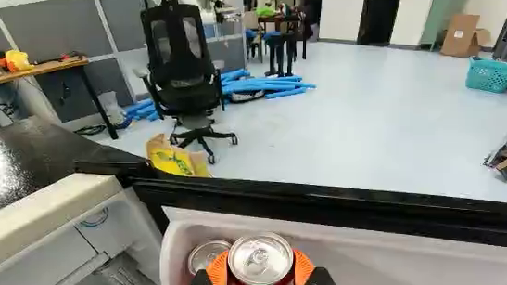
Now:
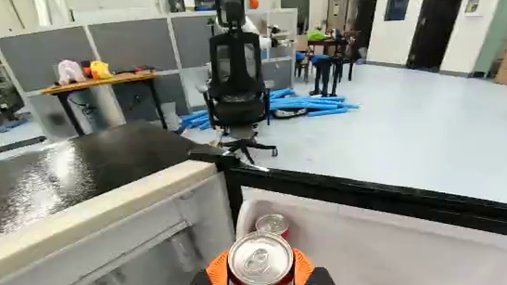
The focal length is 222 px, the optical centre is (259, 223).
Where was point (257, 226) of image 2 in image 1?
[190, 263]
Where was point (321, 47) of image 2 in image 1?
[272, 24]
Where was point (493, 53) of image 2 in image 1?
[438, 24]
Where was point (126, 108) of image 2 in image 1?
[57, 102]
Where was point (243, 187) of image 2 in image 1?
[163, 206]
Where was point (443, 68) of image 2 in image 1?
[392, 41]
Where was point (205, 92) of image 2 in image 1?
[145, 77]
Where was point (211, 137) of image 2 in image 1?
[162, 129]
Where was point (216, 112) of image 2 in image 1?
[162, 100]
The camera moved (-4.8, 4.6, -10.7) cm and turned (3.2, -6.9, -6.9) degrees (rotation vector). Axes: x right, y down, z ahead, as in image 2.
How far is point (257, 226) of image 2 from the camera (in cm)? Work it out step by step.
Match in image 1: (190, 263)
Lens distortion: small
Corrected for the turn = (190, 263) rotated by (-3.2, 6.9, 6.9) degrees = (213, 268)
Shift in x = 213 - 257 = -44 px
Pixels from centre = 213 - 259 = -46 px
Depth = (focal length · move right - pixels from centre · move ahead) / shift = (222 · (-4.8) - (-46) · (-10.7)) / (-44) = (-1065.6 - 492.2) / (-44) = -1557.8 / (-44) = 35.4 cm
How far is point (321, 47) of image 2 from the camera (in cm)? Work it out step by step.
Match in image 1: (272, 24)
Lens distortion: small
Corrected for the turn = (272, 24) rotated by (-3.2, 6.9, 6.9) degrees = (320, 46)
Shift in x = 320 - 321 = -1 px, too small to triangulate
Estimated depth ≈ 491.3 cm
